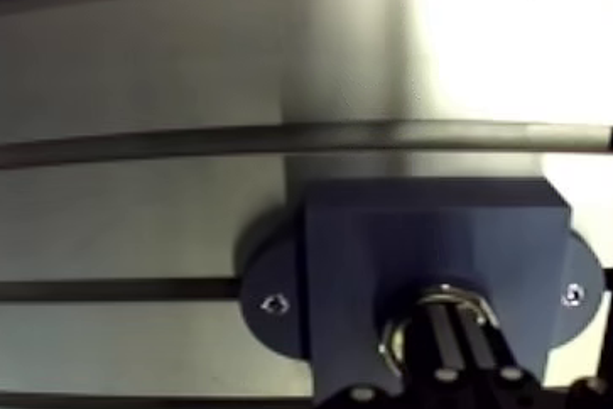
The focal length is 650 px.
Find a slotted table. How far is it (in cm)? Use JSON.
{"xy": [44, 129], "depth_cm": 18.4}
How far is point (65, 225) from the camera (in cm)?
19.9
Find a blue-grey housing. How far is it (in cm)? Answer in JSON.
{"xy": [357, 249], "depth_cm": 17.7}
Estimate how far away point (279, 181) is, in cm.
19.4
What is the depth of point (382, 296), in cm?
18.3
